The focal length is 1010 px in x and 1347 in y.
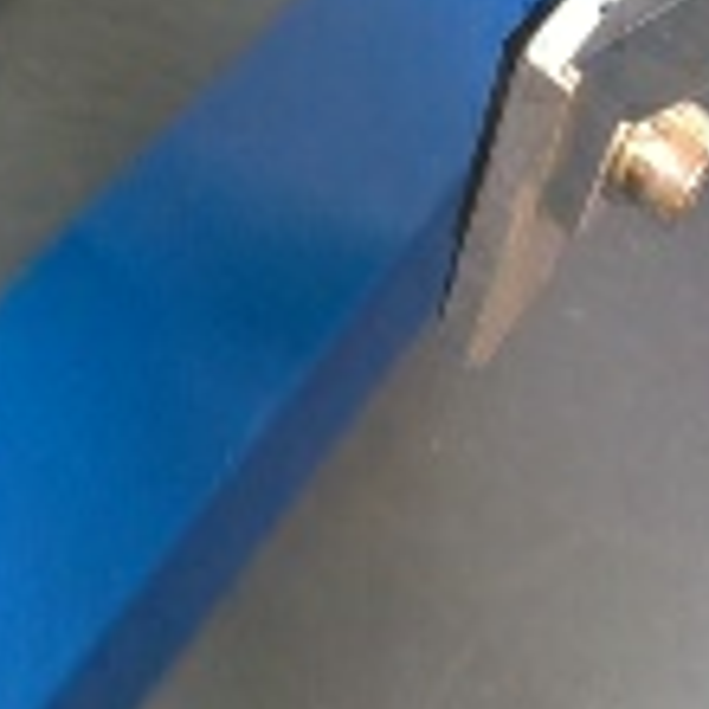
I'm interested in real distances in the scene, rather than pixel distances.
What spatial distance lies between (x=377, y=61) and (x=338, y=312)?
3.8 centimetres

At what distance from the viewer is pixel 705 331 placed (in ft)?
0.66

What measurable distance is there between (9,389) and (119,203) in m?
0.03

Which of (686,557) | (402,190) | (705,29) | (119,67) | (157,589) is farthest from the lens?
(119,67)

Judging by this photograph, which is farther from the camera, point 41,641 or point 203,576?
point 203,576

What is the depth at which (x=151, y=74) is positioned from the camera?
204 mm

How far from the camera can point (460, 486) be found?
0.584 feet

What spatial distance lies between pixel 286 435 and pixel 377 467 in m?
0.03

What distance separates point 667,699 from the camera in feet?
0.55

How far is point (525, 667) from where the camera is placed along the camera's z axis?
16.7 centimetres

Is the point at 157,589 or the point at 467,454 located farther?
the point at 467,454

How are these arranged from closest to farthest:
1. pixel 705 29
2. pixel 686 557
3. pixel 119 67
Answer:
pixel 705 29 < pixel 686 557 < pixel 119 67

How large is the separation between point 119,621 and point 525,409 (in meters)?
0.09

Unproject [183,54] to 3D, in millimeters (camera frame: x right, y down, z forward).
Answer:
(-36, -47, 208)

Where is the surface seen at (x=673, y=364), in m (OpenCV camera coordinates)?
(0.057, 0.001, 0.196)

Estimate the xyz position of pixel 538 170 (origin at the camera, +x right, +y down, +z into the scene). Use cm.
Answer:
(2.2, -1.7, 12.5)

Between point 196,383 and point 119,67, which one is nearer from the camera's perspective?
point 196,383

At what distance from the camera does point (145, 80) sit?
20.3 centimetres

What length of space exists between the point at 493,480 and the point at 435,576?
1.8 centimetres

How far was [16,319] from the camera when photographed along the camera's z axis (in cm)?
13.4

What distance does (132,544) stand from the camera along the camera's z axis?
0.12 meters

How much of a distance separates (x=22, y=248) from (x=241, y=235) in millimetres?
58

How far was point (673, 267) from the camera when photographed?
0.20m
